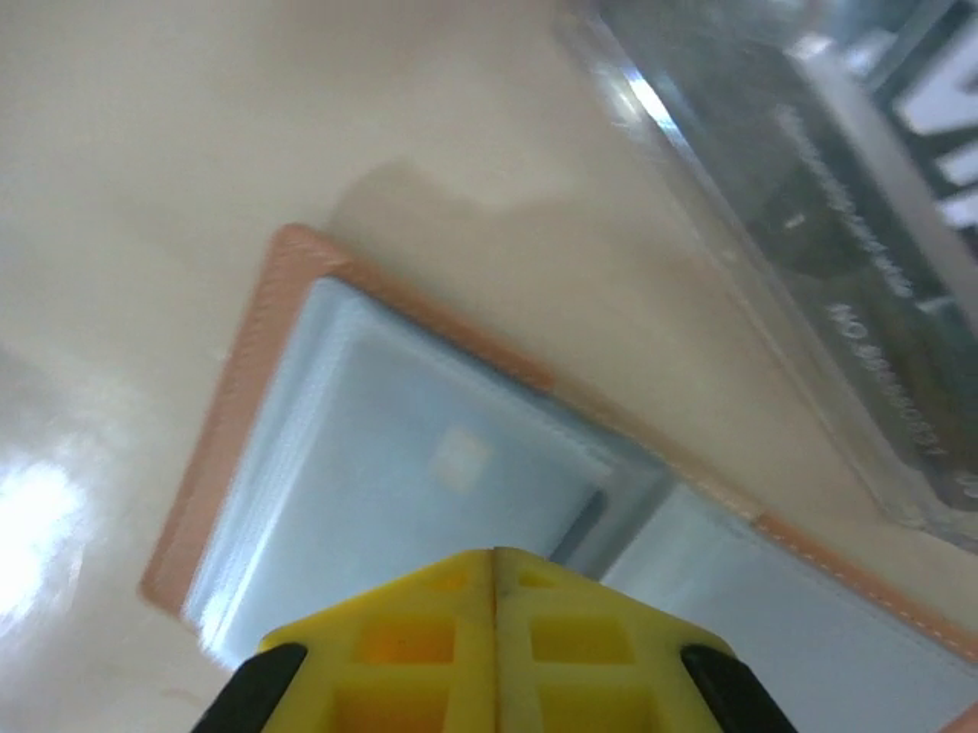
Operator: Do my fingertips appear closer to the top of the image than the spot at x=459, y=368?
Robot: no
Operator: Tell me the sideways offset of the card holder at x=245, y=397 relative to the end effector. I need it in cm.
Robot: 5.3 left
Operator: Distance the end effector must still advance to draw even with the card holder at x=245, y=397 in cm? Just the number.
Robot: 4.0
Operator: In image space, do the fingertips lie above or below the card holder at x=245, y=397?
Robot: below
